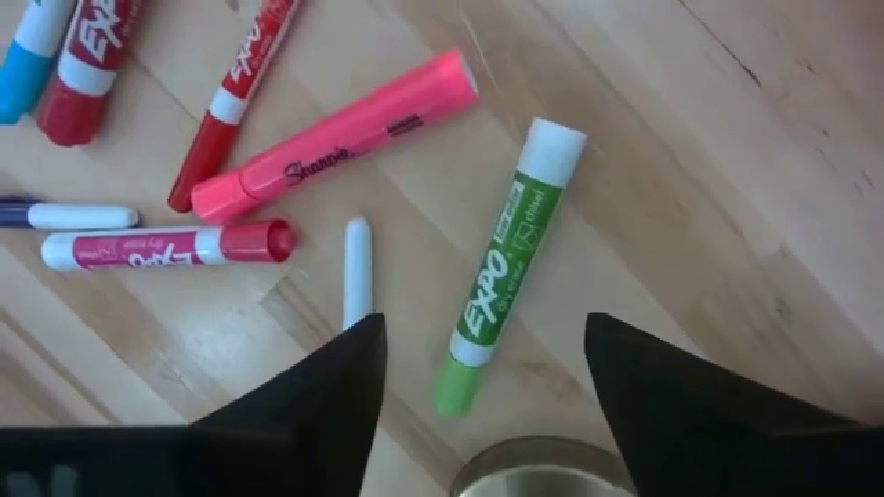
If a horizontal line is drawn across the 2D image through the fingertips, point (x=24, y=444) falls below it.
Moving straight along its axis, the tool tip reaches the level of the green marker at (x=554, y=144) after 4.8 centimeters.
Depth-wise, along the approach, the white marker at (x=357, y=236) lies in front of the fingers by 7.0 centimeters.
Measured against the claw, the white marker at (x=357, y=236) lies left.
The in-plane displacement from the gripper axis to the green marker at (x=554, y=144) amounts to 2.4 centimeters right and 3.8 centimeters up.
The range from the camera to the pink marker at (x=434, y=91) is 14.4 centimeters.
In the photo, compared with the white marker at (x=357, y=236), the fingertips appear lower.
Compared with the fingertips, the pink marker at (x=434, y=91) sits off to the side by 1.4 centimeters left.
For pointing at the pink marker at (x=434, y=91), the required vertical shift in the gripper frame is up.
